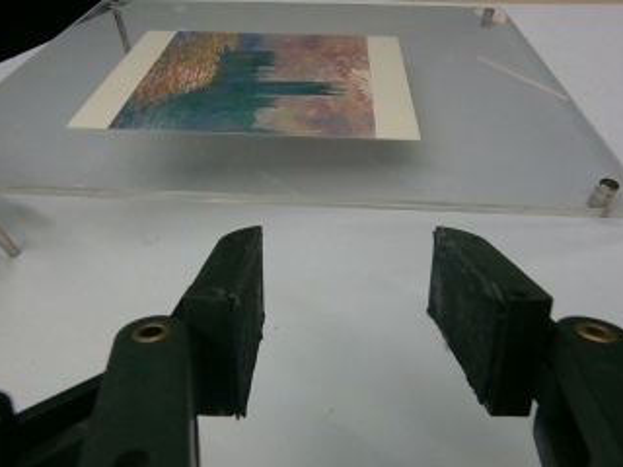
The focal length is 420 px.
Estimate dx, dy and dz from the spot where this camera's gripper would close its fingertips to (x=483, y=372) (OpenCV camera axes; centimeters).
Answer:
(2.1, 1.8, -3.8)

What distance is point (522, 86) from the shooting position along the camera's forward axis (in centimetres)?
27.5

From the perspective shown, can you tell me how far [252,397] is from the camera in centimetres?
15.9

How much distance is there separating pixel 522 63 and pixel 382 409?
0.870 ft

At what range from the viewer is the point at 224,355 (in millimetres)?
71

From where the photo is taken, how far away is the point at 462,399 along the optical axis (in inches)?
5.73

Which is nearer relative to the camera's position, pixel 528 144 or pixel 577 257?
pixel 577 257

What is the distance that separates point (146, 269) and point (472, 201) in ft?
0.550

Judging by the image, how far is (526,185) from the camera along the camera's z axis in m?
0.212

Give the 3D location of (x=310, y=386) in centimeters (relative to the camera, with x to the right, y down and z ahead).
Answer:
(0.0, 5.7, 15.8)

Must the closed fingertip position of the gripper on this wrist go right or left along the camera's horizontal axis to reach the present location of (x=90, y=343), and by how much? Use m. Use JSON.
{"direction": "left", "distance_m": 0.108}

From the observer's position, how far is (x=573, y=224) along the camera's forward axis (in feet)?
0.626

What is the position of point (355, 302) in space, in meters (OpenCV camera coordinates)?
(0.019, 0.030, 0.182)

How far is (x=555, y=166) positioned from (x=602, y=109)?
6.1cm

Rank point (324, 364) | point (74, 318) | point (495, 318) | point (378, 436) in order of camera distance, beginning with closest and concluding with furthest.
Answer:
point (495, 318), point (378, 436), point (324, 364), point (74, 318)

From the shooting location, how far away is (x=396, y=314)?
17.4 cm

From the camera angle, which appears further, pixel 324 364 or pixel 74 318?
pixel 74 318

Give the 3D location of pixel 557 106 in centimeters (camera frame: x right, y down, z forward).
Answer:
(15.0, -7.7, 25.5)

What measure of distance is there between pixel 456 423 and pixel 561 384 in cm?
8.9

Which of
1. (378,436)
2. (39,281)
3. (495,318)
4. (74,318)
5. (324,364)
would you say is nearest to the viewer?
(495,318)

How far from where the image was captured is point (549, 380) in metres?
0.067

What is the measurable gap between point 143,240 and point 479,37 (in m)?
0.295

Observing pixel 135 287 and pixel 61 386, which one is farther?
pixel 135 287

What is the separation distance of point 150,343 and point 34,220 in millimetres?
250

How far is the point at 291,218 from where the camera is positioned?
0.225 m

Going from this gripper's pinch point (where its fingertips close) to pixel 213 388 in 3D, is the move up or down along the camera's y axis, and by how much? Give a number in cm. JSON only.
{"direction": "down", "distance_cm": 2.0}

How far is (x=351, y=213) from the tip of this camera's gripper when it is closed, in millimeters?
110
